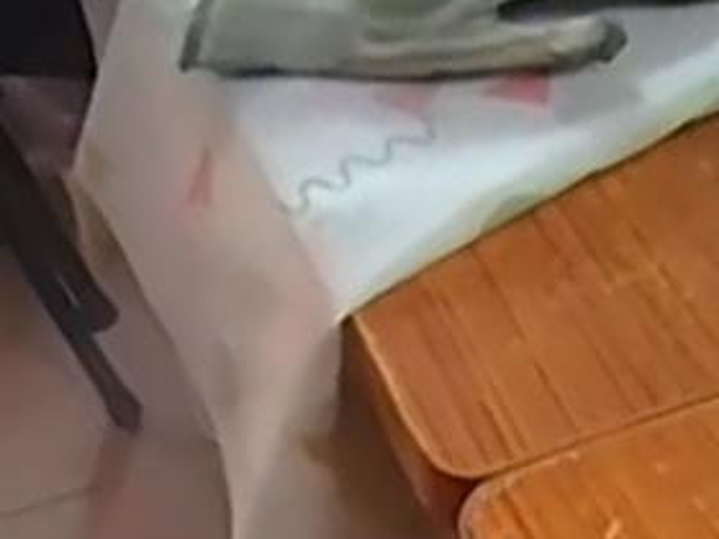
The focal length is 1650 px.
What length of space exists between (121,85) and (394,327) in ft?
0.752

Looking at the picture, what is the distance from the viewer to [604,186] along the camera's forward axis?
0.571 metres

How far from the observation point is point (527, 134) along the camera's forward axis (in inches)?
23.10

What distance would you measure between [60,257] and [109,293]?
0.054 m

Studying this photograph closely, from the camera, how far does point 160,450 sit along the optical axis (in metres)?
1.191

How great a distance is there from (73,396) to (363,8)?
2.575 ft

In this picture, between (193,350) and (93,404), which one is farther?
(93,404)

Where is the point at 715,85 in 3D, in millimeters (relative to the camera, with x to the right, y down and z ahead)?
(131, -67, 599)

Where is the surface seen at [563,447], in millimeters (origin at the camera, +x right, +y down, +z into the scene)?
(62, 54, 501)

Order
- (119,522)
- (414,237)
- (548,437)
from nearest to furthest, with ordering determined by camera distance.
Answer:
(548,437) → (414,237) → (119,522)

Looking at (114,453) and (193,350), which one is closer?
(193,350)

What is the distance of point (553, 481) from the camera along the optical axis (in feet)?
1.609

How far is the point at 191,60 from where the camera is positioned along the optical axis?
24.13 inches

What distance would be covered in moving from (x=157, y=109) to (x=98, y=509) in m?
0.564

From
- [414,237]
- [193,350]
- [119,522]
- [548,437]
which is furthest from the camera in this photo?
[119,522]

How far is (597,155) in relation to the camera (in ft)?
1.903

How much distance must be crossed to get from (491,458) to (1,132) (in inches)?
27.30

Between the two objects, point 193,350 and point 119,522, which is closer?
point 193,350

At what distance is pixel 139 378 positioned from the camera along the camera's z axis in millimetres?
1208

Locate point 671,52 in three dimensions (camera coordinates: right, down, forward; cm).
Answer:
(11.5, -8.0, 60.3)

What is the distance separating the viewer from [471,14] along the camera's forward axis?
0.617 m

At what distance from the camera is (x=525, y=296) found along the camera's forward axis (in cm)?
54.2

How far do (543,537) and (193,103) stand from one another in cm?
24.8
